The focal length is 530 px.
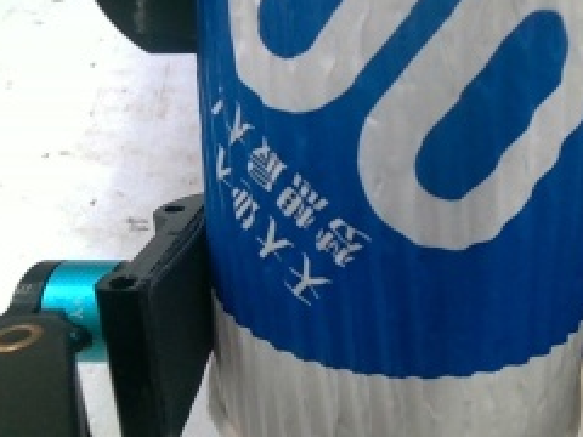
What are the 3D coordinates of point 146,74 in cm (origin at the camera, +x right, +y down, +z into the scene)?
(-6.3, -6.4, 23.9)

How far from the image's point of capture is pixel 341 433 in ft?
0.23

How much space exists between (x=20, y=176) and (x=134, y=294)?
179mm

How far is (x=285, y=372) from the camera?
71 millimetres

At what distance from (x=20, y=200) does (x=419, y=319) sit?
19.7cm

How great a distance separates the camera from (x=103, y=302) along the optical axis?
0.07 m

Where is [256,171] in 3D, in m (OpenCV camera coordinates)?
(-0.004, -0.006, 0.063)

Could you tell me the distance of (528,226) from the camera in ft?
0.19

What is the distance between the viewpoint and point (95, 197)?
21.5 cm

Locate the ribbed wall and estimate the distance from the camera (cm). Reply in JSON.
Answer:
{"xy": [411, 176], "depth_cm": 5.6}

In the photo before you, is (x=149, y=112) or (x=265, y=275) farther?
(x=149, y=112)

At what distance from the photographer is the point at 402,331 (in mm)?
62

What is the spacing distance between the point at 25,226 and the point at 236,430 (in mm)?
161

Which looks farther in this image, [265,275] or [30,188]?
[30,188]

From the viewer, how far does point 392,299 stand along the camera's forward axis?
6.1cm

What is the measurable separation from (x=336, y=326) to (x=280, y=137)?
2.4 centimetres

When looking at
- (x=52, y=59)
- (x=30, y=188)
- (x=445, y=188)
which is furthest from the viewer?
(x=52, y=59)

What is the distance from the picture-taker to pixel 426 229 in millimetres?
57
